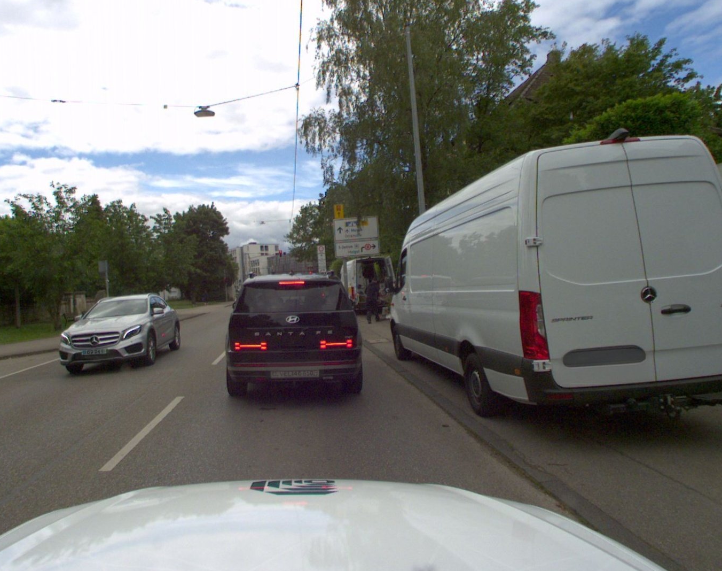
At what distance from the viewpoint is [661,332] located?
4719 mm

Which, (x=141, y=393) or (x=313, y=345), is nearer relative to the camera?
(x=313, y=345)

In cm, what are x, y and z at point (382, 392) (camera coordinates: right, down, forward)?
(24, 147, 733)

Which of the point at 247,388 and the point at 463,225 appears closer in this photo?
the point at 463,225

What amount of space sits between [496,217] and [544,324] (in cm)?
118

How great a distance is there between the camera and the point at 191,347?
43.7 feet

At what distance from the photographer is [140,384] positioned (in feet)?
26.1

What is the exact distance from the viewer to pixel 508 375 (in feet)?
16.8

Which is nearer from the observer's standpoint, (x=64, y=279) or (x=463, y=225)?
(x=463, y=225)

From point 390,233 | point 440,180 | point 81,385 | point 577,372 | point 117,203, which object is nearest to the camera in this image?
point 577,372

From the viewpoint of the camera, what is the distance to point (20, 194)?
1966 centimetres

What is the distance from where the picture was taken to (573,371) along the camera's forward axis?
4646 mm

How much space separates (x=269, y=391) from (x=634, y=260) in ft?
13.7

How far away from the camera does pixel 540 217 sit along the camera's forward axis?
4.73 metres

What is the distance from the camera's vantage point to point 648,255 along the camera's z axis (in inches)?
187

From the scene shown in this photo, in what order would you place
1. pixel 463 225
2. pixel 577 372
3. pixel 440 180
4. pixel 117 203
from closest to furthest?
1. pixel 577 372
2. pixel 463 225
3. pixel 440 180
4. pixel 117 203

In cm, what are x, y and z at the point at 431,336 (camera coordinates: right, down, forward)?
(93, 71, 754)

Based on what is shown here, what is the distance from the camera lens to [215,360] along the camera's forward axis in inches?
415

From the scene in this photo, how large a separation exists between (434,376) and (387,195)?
42.6 feet

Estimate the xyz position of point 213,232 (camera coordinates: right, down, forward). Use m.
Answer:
(-17.94, -6.30, 60.18)

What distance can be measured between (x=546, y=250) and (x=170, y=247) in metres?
34.1

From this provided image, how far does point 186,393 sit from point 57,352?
10.8m

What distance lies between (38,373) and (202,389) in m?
5.37
